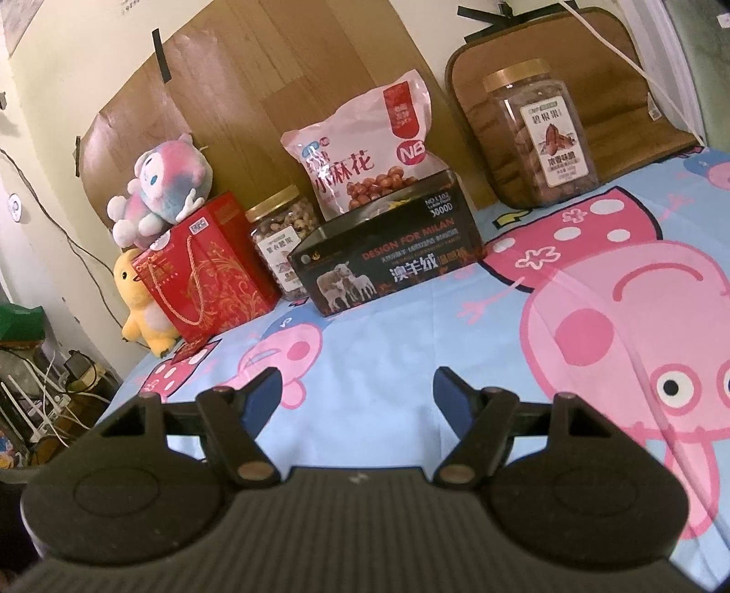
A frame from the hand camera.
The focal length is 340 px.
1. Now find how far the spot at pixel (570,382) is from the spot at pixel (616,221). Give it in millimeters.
194 millimeters
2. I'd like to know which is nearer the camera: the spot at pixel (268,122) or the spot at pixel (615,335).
the spot at pixel (615,335)
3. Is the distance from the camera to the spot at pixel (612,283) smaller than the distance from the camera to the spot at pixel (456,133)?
yes
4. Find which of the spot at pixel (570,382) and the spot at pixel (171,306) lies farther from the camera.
the spot at pixel (171,306)
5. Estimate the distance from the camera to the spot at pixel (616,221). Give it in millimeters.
248 millimeters
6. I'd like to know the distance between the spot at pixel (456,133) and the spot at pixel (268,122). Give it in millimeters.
303 millimeters
